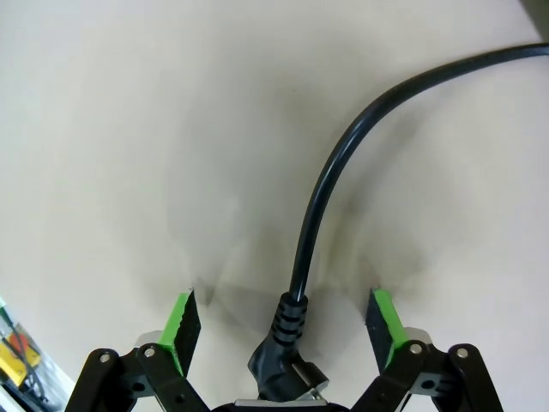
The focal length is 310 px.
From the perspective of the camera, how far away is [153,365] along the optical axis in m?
0.086

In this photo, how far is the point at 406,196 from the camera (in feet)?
0.429

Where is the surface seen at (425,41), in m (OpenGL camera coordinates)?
(0.065, 0.074, -0.108)

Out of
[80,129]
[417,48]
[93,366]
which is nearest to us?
[93,366]

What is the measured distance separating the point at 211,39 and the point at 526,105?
0.496 feet

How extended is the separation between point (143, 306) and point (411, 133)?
168 mm

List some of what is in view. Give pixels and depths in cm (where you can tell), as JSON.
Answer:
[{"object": "cable", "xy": [319, 193]}, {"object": "desk", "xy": [112, 129], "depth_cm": 13.6}, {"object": "plug", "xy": [283, 361], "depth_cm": 13.8}]

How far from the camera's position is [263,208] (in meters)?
0.140

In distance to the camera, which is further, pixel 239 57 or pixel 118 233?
pixel 118 233

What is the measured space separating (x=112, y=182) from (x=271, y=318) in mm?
109

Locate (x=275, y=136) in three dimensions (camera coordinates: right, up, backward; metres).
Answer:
(0.000, 0.033, -0.129)

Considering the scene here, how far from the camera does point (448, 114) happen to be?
0.117 metres

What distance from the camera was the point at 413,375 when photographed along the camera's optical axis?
78 mm

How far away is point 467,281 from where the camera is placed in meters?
0.140

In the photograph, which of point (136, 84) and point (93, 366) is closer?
point (93, 366)

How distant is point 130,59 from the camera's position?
12.4 centimetres

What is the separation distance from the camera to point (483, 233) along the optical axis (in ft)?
0.430

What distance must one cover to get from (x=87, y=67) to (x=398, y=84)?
0.488ft
